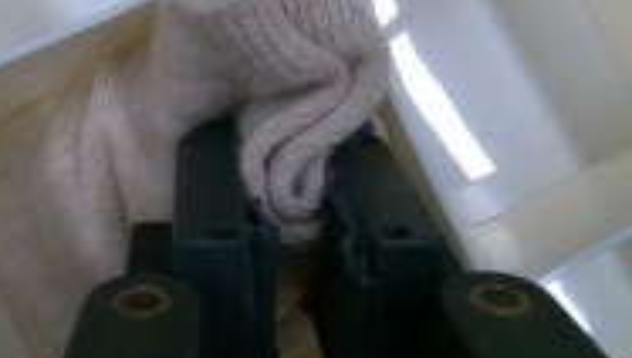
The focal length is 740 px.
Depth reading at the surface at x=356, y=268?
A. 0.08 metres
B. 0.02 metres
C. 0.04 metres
A.
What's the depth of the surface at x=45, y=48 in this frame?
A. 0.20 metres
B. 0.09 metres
B.
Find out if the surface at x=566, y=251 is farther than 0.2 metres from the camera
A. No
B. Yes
A.
